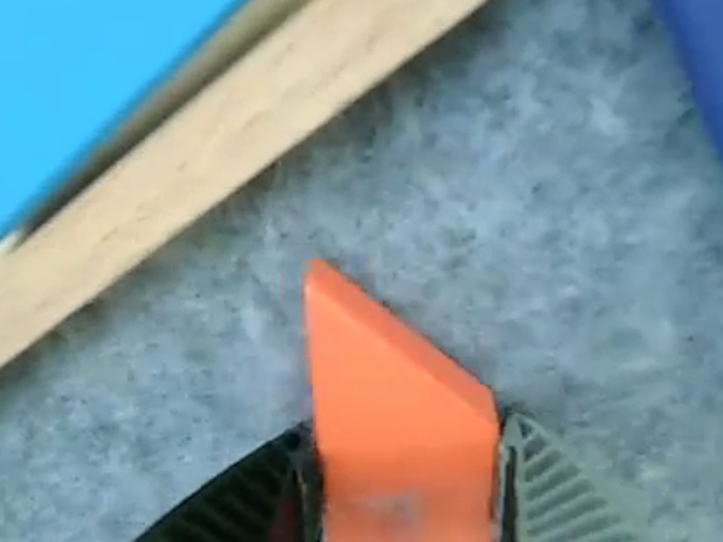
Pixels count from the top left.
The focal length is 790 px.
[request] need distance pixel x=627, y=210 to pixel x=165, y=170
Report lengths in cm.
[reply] 5.9
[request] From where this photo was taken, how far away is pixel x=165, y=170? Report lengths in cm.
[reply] 9.4
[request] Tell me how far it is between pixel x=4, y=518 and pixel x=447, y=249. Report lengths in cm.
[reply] 8.4
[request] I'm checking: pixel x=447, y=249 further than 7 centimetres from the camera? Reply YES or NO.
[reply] YES.
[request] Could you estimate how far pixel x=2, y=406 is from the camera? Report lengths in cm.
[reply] 11.7
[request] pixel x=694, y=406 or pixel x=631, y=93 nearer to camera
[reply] pixel x=631, y=93
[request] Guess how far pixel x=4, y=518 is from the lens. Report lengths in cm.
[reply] 12.6
